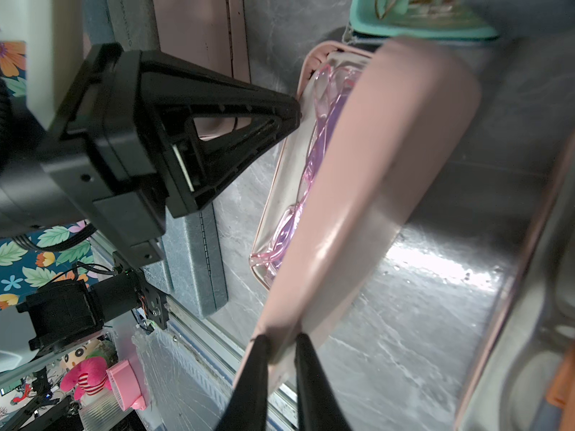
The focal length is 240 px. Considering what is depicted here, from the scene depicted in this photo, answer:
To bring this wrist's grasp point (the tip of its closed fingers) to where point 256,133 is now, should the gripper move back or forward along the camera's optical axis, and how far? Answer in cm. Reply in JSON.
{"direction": "forward", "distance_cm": 3.4}

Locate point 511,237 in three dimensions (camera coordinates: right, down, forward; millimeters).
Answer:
(97, 9, 112)

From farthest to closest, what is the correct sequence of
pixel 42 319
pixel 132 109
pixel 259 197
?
pixel 42 319
pixel 259 197
pixel 132 109

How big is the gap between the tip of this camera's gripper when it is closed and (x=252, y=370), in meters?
0.024

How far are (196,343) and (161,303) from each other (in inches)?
3.30

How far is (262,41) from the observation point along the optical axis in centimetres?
15.9

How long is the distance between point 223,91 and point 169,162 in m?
0.041

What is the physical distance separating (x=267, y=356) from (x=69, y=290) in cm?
42.0

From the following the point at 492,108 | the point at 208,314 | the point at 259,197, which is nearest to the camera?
the point at 492,108

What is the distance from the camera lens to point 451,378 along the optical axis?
141 millimetres

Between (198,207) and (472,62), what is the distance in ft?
0.444

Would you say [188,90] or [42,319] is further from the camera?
[42,319]

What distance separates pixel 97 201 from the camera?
8.2 cm

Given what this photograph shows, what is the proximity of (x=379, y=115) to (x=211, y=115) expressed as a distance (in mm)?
81

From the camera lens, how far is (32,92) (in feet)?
0.274

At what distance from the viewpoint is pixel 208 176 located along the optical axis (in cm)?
11.6

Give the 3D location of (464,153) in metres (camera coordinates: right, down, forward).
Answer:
(0.079, -0.026, 0.114)

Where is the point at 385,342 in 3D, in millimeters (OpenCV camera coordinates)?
(62, 76, 161)

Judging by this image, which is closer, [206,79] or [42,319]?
[206,79]

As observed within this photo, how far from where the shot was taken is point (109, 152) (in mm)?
79

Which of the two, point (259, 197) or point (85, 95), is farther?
point (259, 197)

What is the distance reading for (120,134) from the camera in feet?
0.256

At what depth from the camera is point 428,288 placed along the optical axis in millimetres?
137

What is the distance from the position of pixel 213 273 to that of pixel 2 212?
167 mm

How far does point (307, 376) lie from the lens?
6.6 centimetres

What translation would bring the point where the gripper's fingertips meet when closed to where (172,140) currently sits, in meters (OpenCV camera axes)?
(-0.042, -0.078, 0.000)

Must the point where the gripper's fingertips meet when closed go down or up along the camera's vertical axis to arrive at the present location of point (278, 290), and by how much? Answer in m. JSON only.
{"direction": "up", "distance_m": 0.025}
